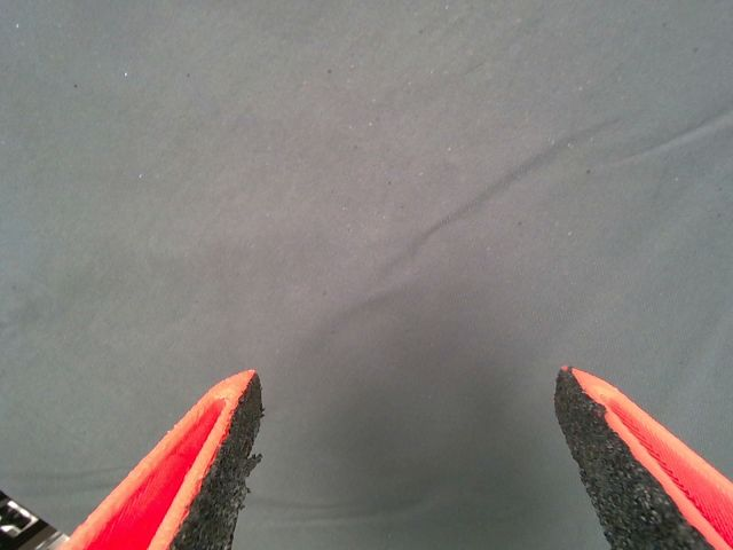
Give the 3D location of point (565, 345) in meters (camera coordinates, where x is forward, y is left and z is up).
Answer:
(0.194, -0.086, -0.027)

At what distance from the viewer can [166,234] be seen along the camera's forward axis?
18.9 cm

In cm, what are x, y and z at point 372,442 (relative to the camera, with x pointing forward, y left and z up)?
(19.9, -0.1, -7.2)

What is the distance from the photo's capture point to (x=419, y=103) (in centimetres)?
18.4

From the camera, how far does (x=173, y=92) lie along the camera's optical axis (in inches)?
7.21

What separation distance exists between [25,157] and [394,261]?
0.164 metres

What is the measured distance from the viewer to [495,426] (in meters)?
0.198

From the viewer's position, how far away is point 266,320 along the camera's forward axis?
193 mm

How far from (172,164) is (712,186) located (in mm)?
231

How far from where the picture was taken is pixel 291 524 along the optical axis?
203 millimetres

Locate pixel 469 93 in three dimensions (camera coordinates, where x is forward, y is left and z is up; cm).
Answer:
(18.3, -4.1, 7.9)

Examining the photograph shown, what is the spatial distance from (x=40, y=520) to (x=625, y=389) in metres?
0.275

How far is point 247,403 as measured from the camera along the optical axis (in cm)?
9.1

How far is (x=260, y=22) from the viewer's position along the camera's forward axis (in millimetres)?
180

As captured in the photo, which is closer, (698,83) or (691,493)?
(691,493)

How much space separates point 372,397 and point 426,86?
135 millimetres

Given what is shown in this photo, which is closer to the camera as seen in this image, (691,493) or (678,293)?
(691,493)

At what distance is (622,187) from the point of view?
187 mm

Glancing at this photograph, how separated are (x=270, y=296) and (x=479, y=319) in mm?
91

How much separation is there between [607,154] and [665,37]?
52 millimetres
